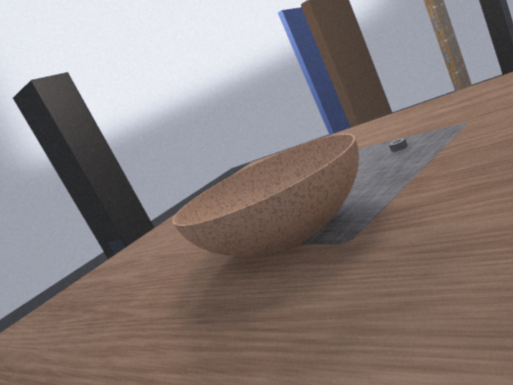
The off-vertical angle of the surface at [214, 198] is 14°.
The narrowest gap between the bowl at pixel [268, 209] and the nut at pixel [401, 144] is 108 mm.
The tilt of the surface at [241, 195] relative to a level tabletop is 61°.
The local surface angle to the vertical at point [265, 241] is 43°.
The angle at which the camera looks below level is 12°.
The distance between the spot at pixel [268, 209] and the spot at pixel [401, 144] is 273 mm.
